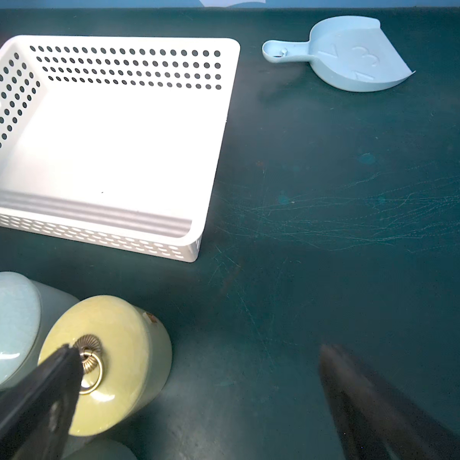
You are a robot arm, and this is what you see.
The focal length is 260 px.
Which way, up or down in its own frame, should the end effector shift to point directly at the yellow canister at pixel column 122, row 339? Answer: down
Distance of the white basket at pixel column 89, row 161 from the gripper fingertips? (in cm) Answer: 34.4
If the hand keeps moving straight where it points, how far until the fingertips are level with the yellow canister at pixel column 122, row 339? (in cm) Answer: 6.4
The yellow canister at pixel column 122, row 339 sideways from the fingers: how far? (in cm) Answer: 5.2 to the left
